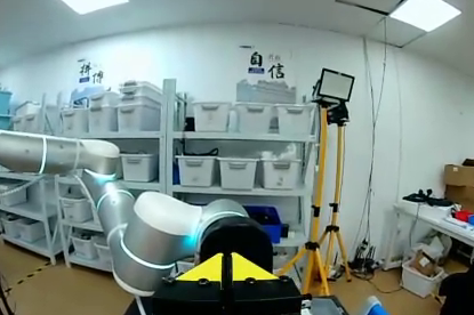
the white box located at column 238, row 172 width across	0.25 metres
